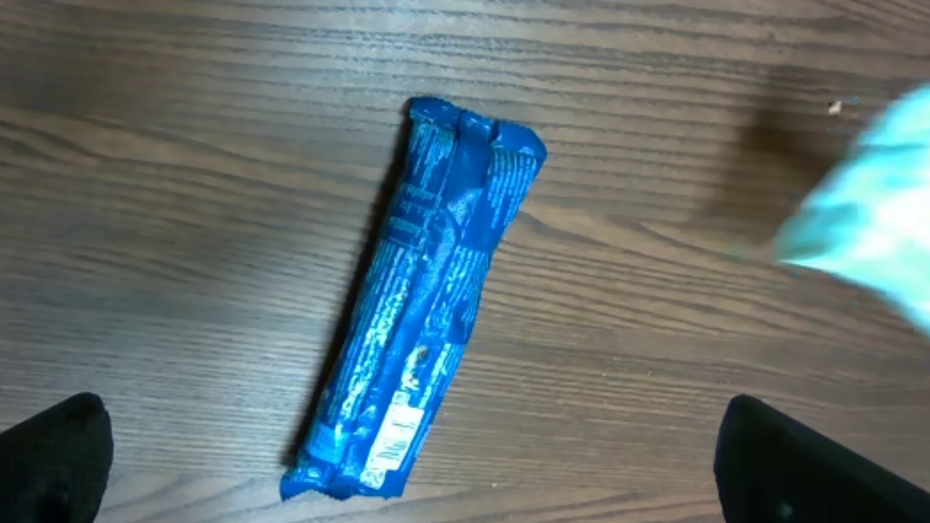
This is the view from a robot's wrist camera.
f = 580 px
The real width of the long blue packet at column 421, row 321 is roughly 0.06 m.
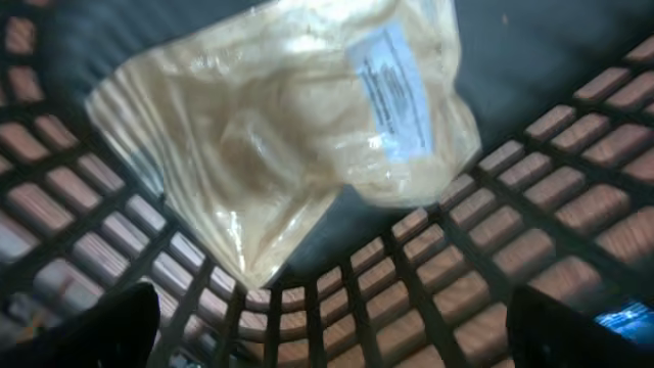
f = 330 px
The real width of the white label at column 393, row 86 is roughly 0.03 m.
